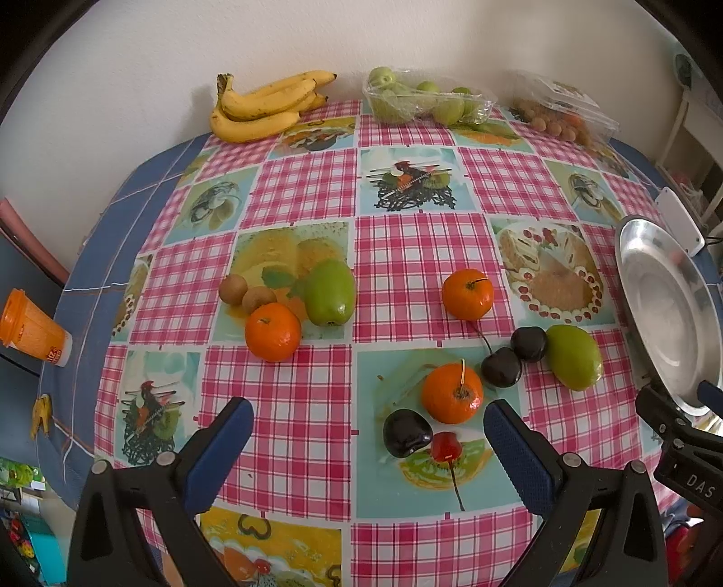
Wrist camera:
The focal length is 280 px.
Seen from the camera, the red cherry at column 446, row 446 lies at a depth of 15.7 centimeters.
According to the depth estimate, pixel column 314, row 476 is 15.6 centimeters from the camera.
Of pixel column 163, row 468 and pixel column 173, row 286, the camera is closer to pixel column 163, row 468.
